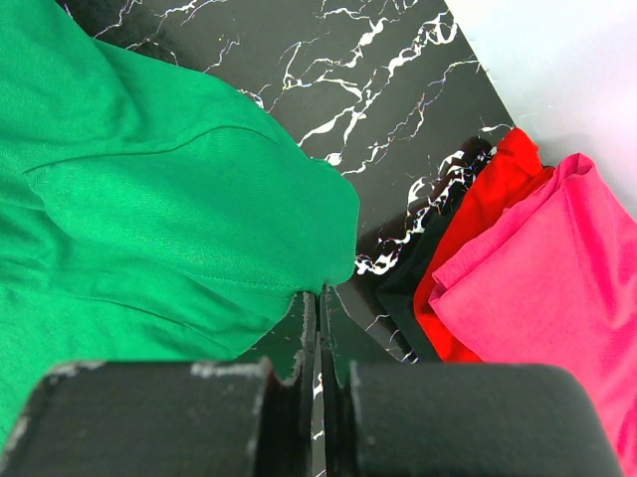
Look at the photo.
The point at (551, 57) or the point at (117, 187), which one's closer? point at (117, 187)
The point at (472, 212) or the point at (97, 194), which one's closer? point at (97, 194)
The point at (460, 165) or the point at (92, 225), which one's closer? point at (92, 225)
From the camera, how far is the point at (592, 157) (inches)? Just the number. 14.1
